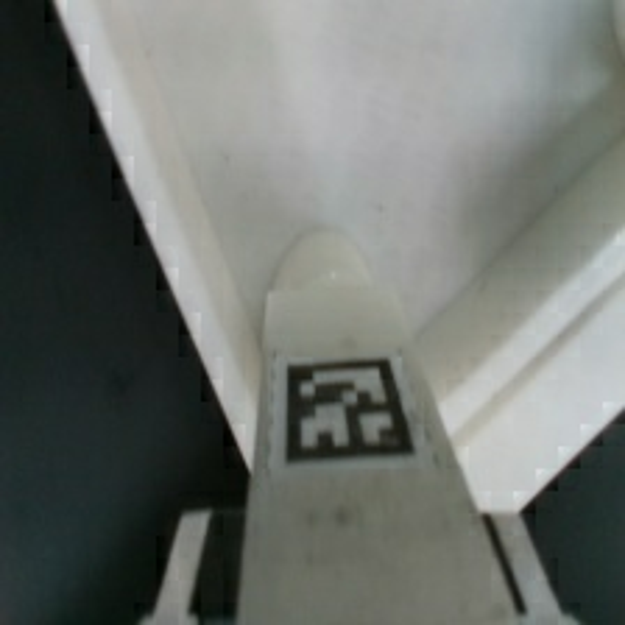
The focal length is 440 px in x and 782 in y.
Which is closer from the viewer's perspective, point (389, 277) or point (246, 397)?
point (246, 397)

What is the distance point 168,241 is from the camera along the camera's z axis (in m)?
0.100

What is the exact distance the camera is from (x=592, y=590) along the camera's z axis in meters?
0.170

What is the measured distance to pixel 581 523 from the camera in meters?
0.163

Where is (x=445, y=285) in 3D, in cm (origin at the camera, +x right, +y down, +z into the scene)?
(4.0, -0.4, 13.8)

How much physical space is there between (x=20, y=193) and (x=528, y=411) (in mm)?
144

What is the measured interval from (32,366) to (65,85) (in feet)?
0.161

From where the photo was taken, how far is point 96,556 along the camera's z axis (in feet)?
0.480

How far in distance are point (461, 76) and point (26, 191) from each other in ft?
0.407

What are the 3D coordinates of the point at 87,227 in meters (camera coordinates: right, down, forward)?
(-0.066, -0.013, 0.127)

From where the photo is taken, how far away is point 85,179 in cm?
12.4

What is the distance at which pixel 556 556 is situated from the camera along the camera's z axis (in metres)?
0.164

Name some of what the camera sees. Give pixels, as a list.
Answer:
- leg (350, 419)

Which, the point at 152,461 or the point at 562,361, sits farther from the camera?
the point at 152,461

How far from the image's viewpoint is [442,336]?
13.2 centimetres

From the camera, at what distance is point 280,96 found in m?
0.123

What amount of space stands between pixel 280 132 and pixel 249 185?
0.040ft
